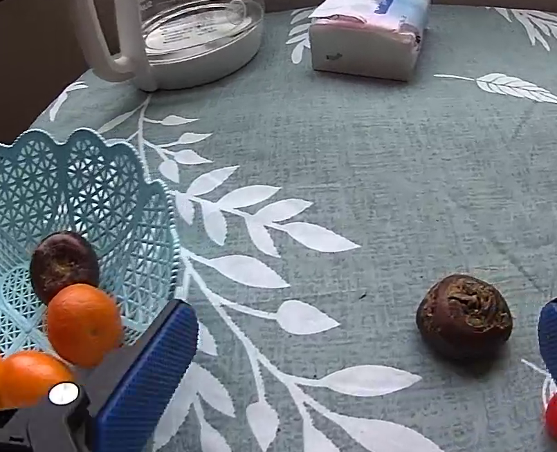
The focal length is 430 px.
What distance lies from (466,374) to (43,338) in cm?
21.5

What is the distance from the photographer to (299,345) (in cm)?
19.1

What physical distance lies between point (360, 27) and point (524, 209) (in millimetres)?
201

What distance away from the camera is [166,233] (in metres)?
0.192

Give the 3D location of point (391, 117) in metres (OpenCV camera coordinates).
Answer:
(0.080, -0.078, 0.290)

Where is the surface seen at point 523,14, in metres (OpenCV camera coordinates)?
(0.286, -0.254, 0.402)

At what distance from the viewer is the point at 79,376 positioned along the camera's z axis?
0.187 metres

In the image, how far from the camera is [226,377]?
0.607ft

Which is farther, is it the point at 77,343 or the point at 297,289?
the point at 297,289

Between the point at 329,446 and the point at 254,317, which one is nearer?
the point at 329,446

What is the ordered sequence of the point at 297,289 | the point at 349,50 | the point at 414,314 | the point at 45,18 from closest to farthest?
the point at 414,314 < the point at 297,289 < the point at 349,50 < the point at 45,18

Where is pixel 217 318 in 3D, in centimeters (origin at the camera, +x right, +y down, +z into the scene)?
(-3.1, 4.6, 20.8)

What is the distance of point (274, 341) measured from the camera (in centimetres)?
19.4

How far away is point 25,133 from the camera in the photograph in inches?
9.21

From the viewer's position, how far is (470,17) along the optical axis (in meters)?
0.409

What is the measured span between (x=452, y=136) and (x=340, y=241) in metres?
0.116

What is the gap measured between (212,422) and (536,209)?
21.0 centimetres

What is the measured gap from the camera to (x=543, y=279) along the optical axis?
188 millimetres

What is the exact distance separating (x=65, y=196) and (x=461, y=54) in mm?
364

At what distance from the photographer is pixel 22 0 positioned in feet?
1.758

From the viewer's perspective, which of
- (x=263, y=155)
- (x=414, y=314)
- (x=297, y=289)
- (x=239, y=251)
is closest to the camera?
(x=414, y=314)

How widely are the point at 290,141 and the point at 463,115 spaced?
128 mm

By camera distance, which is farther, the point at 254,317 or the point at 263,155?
the point at 263,155
